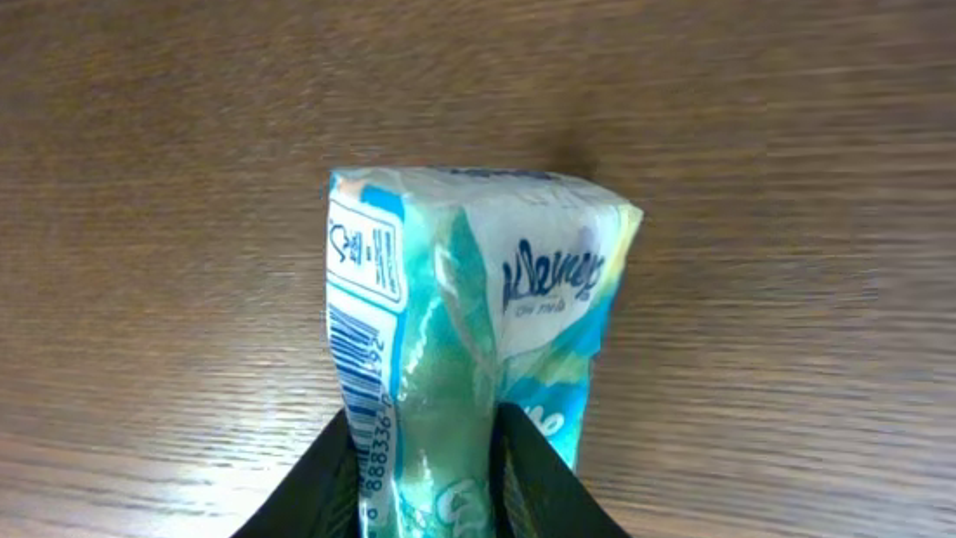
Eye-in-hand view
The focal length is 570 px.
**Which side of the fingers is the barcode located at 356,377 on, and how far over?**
0.010 meters to the left

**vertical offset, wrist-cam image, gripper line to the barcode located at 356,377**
0.020 meters up

